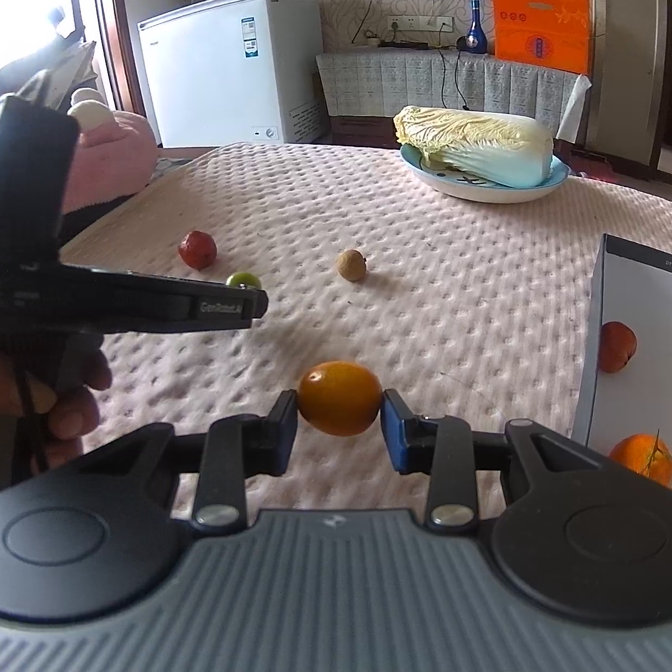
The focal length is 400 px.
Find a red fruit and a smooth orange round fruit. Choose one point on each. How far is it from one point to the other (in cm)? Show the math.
Red fruit: at (617, 346), depth ≈ 19.7 cm
Smooth orange round fruit: at (339, 398), depth ≈ 12.5 cm
Offset in the image plane ≈ 16.8 cm
Depth offset = 19.7 − 12.5 = 7.2 cm
Straight-line distance = √(offset in the image plane² + depth offset²) = √(16.8² + 7.2²) = 18.3 cm
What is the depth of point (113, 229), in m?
0.428
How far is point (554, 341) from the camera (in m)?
0.241
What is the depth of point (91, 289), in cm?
11.6
